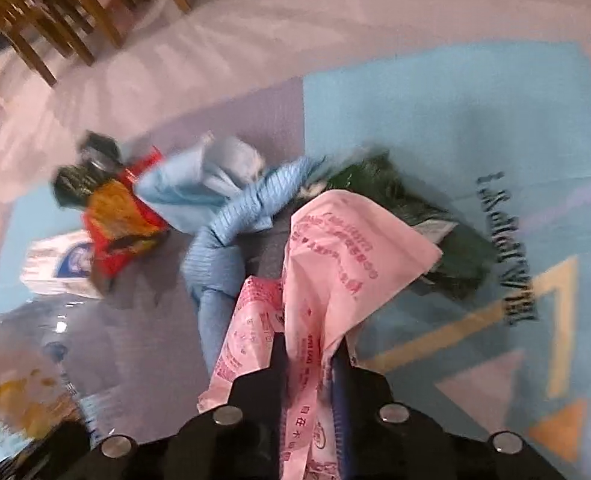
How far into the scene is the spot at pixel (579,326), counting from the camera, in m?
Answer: 0.145 metres
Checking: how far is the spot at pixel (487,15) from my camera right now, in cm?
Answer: 67.6 centimetres
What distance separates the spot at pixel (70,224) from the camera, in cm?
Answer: 32.1 centimetres
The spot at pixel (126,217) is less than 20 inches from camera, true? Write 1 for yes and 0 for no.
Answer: 1
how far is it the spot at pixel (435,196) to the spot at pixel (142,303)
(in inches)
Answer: 8.2 inches
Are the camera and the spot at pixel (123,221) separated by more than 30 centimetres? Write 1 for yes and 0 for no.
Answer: 0
